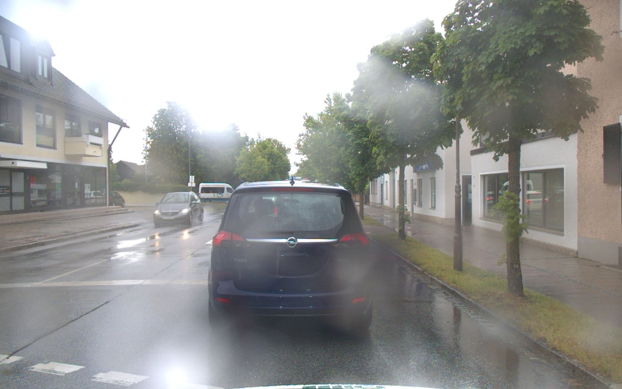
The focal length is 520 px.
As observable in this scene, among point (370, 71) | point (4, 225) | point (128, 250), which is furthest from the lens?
point (4, 225)

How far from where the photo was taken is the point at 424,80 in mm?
14790

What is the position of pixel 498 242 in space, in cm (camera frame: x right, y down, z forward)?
(543, 145, 1557)

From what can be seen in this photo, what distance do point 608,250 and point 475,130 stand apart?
5643mm

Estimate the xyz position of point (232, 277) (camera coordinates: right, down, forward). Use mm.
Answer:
(-826, 807, 5147)

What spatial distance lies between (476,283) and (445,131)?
28.1 feet

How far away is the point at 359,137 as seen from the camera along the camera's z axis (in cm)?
2961

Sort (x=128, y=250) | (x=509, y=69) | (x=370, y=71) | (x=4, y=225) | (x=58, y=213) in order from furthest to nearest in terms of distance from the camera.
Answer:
1. (x=58, y=213)
2. (x=4, y=225)
3. (x=370, y=71)
4. (x=128, y=250)
5. (x=509, y=69)

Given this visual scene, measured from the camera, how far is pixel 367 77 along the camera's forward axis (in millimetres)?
15204

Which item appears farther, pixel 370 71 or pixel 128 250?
pixel 370 71

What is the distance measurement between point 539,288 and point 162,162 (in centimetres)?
5166

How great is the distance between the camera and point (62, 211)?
29.6 metres

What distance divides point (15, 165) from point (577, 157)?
23604mm

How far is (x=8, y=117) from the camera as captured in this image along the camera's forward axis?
2717 centimetres

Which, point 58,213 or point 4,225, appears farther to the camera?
point 58,213

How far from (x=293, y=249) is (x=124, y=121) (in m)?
36.3

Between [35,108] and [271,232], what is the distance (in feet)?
89.8

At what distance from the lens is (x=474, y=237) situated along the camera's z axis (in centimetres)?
1744

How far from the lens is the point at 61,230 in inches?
822

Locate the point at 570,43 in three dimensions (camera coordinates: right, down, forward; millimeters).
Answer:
(2780, -1541, 5719)

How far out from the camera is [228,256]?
516 cm

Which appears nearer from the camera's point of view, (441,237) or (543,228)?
(543,228)

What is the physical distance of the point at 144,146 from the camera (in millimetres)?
56247
